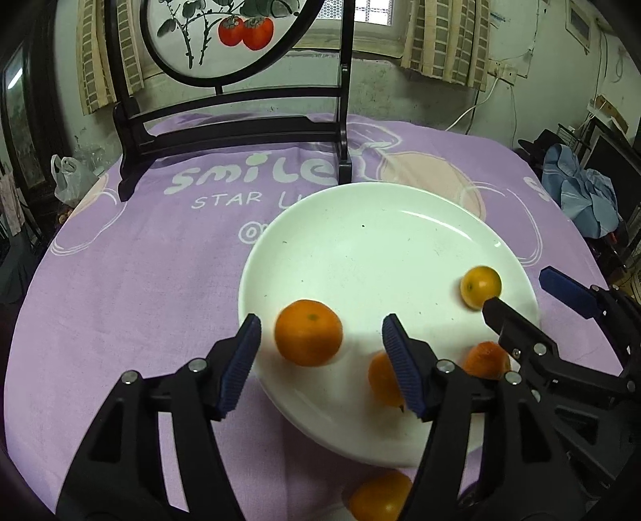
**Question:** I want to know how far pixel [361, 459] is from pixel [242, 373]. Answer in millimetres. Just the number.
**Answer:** 81

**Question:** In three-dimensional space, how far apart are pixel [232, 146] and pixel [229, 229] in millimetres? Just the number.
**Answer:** 194

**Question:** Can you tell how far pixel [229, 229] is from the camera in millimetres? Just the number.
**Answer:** 235

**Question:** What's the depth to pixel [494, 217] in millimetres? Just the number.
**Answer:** 264

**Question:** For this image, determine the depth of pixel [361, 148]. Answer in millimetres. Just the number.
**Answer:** 363

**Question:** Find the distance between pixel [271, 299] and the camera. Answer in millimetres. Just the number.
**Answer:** 182

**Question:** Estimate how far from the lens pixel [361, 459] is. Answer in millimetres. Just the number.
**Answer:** 96

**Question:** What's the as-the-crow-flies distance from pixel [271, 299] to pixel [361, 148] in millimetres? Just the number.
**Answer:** 290

